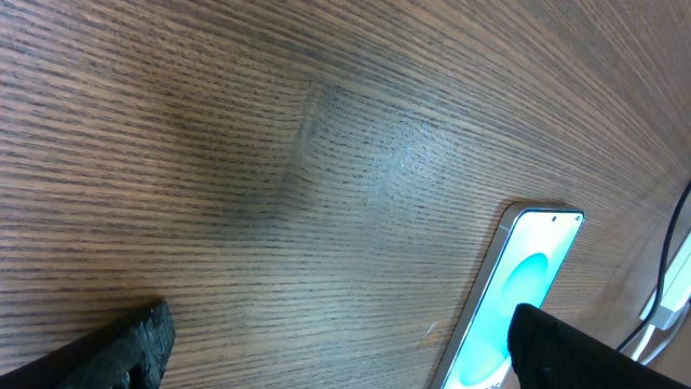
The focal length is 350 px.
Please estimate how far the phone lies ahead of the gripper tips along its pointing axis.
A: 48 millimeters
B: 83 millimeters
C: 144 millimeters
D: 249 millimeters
B
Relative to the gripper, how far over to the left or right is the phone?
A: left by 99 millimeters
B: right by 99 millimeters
B
